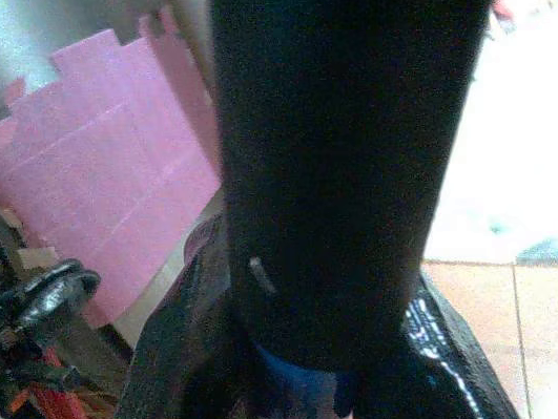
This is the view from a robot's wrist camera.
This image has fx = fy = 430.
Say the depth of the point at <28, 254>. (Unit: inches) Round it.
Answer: approximately 25 inches
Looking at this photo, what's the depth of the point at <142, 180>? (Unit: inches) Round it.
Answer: approximately 32 inches
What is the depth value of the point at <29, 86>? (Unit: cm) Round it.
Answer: approximately 64 centimeters
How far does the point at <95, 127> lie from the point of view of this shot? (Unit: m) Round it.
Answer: approximately 0.72 meters
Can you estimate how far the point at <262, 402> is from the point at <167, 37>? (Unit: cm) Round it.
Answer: approximately 96 centimeters
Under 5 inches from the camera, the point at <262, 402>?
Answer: yes
